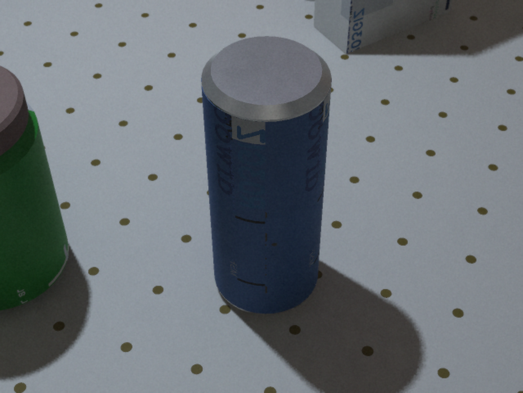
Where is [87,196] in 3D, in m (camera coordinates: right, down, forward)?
(-0.098, 0.000, 0.480)

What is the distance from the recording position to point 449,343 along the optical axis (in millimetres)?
411

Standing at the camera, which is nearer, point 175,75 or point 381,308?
point 381,308

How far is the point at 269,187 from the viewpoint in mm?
355

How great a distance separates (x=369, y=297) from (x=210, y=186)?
0.109m

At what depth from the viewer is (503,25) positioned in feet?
1.949

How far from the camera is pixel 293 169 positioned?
35.0 cm

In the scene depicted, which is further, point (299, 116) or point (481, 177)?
point (481, 177)

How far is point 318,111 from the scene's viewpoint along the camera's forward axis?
33.7cm

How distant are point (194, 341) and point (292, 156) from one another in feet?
0.389

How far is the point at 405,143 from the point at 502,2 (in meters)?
0.173

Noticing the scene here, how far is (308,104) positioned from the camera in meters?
0.332

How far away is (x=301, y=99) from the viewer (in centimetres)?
33.1

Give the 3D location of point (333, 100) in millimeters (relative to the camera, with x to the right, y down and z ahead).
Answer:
(45, -61, 538)

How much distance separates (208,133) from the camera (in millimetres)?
353

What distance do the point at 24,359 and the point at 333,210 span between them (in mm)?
181

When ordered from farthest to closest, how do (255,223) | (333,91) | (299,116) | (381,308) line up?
(333,91) → (381,308) → (255,223) → (299,116)

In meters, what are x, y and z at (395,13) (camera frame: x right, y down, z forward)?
(0.090, -0.123, 0.572)

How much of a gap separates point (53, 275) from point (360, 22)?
0.264 meters

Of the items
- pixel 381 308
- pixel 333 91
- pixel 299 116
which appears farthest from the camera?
pixel 333 91

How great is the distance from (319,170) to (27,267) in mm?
150

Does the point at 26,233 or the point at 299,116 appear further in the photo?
the point at 26,233

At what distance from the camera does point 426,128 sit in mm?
519
